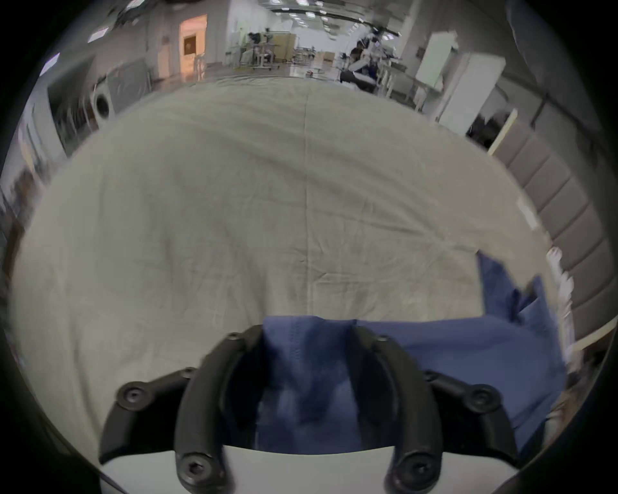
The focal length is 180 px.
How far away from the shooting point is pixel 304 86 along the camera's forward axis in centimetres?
37.8

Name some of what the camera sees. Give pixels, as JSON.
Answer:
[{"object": "shirt", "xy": [435, 351]}]
